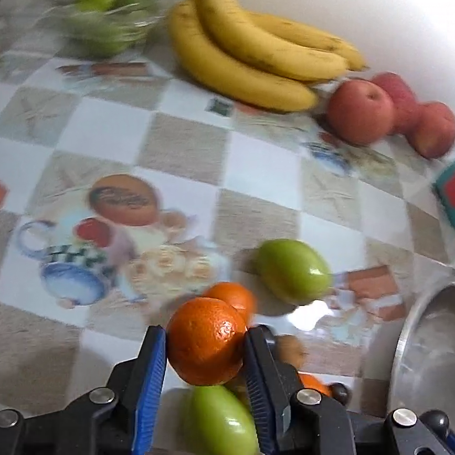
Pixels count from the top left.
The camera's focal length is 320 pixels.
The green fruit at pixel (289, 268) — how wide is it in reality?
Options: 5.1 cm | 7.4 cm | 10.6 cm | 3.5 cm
5.1 cm
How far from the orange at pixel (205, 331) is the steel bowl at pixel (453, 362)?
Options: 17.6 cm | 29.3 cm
29.3 cm
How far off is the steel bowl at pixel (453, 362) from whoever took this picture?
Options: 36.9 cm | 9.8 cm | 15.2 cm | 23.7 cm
23.7 cm
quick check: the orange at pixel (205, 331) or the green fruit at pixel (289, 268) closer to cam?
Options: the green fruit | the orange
the orange
